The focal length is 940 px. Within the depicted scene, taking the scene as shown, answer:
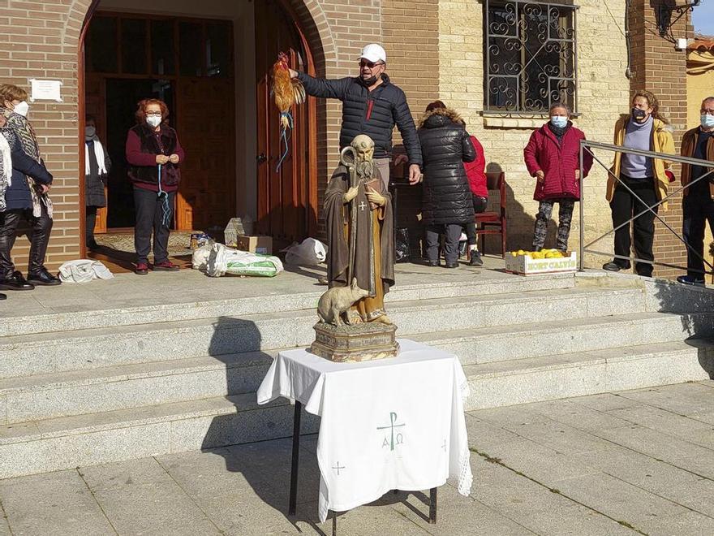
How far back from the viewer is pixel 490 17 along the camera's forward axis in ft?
36.0

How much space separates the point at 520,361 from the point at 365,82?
110 inches

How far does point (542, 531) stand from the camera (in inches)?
174

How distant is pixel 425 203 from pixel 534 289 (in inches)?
63.6

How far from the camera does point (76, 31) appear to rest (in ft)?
28.2

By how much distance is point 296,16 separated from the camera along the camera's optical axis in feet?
32.3

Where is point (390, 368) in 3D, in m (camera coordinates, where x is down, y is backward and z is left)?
(0.47, -4.41, -0.16)

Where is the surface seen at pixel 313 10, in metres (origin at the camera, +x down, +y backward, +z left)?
(-2.61, -9.59, 0.44)

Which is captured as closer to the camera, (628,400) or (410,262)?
(628,400)

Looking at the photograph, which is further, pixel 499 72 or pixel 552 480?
pixel 499 72

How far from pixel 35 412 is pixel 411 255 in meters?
5.53

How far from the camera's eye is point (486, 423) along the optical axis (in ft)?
20.3

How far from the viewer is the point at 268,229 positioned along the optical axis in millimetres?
11125

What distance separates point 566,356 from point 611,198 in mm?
2731

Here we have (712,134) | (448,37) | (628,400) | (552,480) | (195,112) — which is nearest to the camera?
(552,480)

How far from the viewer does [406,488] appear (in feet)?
14.6

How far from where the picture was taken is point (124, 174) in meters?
13.9

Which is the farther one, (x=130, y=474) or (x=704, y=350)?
(x=704, y=350)

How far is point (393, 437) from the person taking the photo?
14.5ft

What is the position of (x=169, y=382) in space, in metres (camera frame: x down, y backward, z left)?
(0.71, -5.87, 1.17)

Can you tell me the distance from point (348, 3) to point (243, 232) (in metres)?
3.43

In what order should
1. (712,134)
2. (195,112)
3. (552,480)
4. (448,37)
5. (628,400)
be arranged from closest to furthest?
(552,480), (628,400), (712,134), (448,37), (195,112)

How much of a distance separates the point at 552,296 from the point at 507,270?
0.96 m
